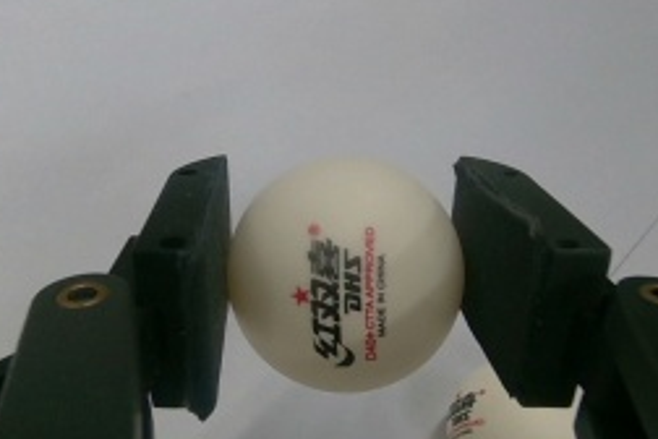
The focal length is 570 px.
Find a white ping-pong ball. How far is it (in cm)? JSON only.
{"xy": [345, 257], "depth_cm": 9.3}
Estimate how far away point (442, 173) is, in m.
0.227
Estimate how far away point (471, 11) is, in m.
0.289
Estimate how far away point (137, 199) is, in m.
0.195
